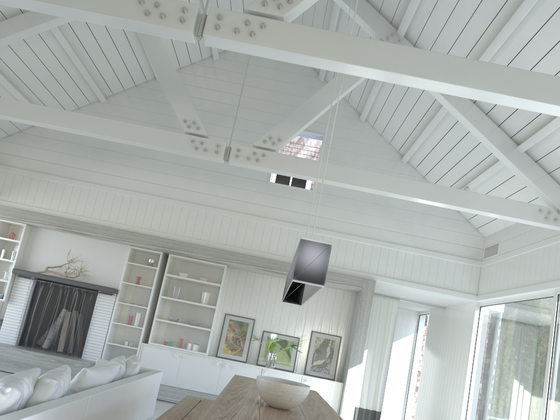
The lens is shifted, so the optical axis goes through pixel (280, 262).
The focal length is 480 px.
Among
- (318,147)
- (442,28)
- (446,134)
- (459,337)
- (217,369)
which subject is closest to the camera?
(442,28)

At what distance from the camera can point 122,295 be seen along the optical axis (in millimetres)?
7717

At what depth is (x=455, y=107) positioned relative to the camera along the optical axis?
18.6ft

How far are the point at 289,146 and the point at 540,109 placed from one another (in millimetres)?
8613

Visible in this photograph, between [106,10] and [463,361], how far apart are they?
6.89 meters

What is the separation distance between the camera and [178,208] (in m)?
7.72

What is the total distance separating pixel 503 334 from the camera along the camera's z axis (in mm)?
6706

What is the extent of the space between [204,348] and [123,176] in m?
3.07

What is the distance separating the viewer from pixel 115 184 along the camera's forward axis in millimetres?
7752

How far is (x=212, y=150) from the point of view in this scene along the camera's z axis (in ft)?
18.0

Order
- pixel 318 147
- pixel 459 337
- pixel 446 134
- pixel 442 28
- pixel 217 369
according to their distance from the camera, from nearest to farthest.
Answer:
pixel 442 28 < pixel 446 134 < pixel 217 369 < pixel 459 337 < pixel 318 147

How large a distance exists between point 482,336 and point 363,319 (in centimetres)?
181

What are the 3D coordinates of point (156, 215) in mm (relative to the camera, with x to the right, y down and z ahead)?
(-1978, -753, 7698)

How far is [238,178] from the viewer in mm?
7825

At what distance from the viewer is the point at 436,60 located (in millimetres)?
3208

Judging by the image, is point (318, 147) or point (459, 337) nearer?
point (459, 337)

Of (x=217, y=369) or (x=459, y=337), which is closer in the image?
(x=217, y=369)

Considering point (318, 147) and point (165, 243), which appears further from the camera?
point (318, 147)

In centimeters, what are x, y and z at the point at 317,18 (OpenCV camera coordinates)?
(54, -354, 699)

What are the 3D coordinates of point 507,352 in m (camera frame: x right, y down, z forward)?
(3.07, 1.21, 6.50)

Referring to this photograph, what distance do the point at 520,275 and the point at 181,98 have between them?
16.0ft

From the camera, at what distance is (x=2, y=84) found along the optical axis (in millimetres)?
6573

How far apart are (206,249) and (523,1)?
510cm
